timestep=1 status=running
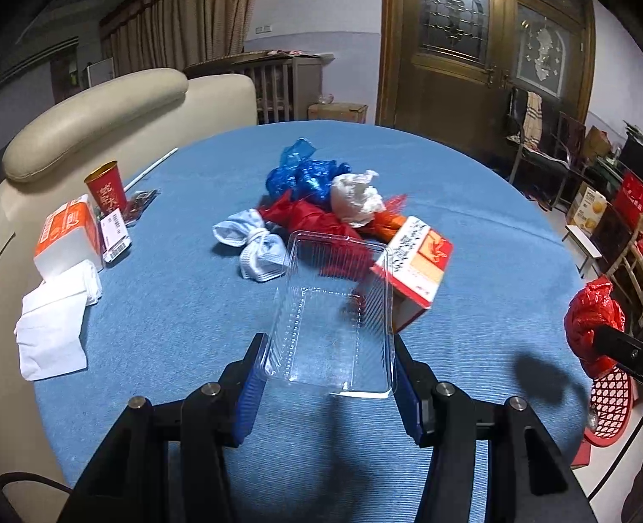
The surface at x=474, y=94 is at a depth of 1781 millimeters.
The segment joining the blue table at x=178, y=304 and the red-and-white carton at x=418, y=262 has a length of 212 millimeters.
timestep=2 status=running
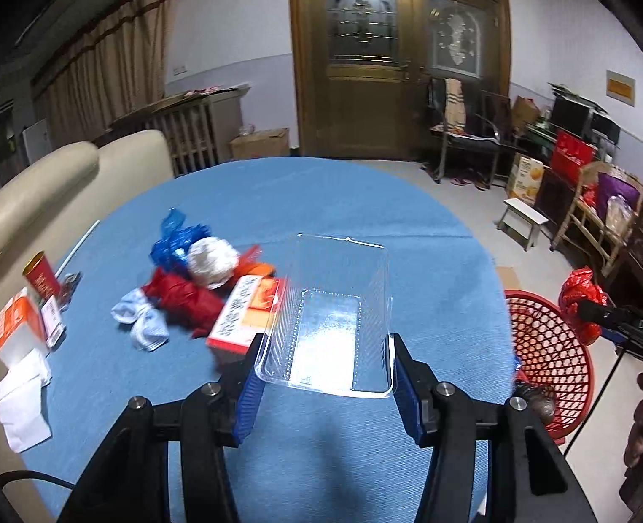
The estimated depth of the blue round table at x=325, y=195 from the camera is 473 millimeters.
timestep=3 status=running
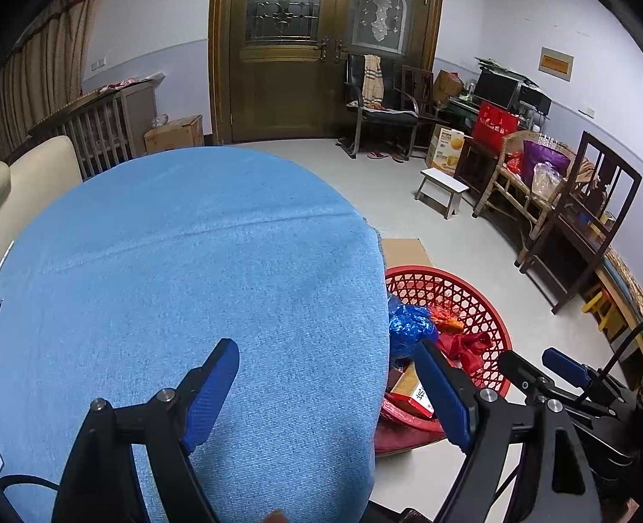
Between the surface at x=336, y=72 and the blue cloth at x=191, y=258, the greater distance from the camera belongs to the surface at x=336, y=72.
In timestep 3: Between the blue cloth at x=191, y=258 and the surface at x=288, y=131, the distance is 2542 millimeters.
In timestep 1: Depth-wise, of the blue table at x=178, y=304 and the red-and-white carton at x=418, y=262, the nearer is the red-and-white carton.
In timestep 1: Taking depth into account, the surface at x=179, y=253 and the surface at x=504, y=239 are 407 millimeters apart.
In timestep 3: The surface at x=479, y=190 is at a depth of 1725 millimeters.
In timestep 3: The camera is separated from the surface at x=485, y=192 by 1546 millimeters.
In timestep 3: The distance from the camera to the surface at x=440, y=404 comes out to 76 millimeters.
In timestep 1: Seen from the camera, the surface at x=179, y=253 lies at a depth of 267 millimeters.
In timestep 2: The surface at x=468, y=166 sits 2345 millimeters from the camera.
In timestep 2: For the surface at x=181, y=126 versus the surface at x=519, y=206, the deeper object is the surface at x=181, y=126.
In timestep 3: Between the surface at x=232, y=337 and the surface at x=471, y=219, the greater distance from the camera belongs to the surface at x=471, y=219.
